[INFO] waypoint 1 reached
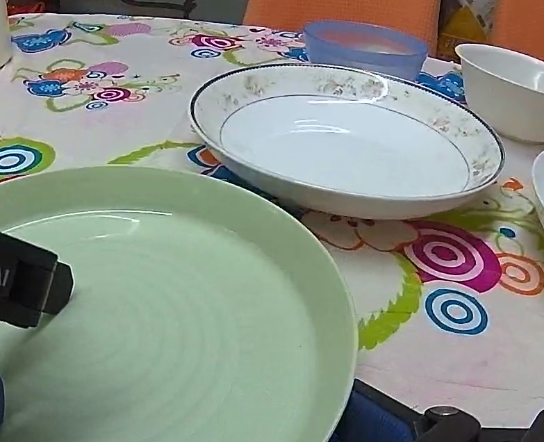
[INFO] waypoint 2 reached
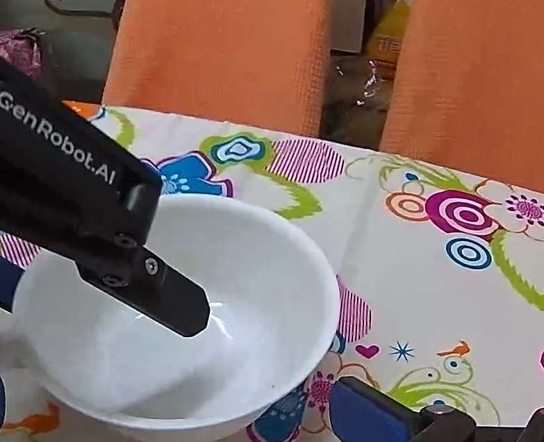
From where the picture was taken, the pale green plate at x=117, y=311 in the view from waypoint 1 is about 6.3 inches away.
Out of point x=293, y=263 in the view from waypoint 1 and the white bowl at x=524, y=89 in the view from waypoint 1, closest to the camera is point x=293, y=263 in the view from waypoint 1.
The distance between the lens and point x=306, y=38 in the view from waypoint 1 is 14.9 inches.
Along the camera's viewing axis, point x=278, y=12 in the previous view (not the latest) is 36.1 inches out.
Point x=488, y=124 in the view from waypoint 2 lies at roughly 27.3 inches from the camera.
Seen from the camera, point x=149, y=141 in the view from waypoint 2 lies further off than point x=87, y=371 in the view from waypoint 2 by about 7.3 inches.
